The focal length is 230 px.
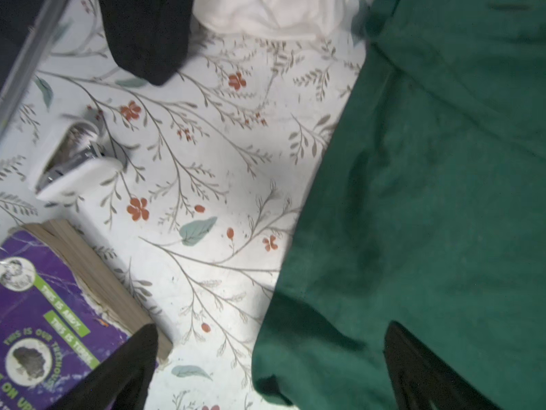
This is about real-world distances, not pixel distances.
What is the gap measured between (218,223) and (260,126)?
3.23 inches

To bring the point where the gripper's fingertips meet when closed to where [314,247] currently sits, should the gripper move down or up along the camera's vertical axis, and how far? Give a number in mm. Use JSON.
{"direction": "up", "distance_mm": 20}

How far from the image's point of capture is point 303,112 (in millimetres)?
190

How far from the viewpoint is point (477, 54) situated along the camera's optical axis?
7.06 inches

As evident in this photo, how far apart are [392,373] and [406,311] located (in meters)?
0.10

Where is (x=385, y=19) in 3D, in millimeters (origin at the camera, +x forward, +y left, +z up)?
(186, -90, 139)

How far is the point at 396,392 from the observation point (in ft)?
0.28

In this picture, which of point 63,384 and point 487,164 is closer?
point 63,384

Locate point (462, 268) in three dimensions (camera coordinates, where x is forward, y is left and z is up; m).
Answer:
(0.178, -0.145, -0.045)

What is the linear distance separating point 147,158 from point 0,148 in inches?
4.76

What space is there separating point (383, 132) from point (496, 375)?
0.19m

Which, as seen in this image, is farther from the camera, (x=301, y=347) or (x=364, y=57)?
(x=364, y=57)

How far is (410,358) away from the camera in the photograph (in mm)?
79

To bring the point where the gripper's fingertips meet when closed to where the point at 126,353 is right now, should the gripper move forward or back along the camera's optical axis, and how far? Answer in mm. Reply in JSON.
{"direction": "back", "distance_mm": 18}

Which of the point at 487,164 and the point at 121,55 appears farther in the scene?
the point at 487,164

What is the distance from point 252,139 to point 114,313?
15.5 centimetres

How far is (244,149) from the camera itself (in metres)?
0.19

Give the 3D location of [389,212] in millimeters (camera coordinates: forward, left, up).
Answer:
(178, -89, -6)

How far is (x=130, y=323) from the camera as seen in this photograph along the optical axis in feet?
0.53

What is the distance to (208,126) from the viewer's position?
0.19 m

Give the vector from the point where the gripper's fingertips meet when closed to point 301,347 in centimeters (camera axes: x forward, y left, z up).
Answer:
(7.3, -2.2, -4.6)

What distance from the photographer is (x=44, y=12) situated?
0.19m

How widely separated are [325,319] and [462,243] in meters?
0.12

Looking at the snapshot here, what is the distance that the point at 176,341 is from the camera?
180 millimetres

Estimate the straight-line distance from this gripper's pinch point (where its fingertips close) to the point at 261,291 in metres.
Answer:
0.09
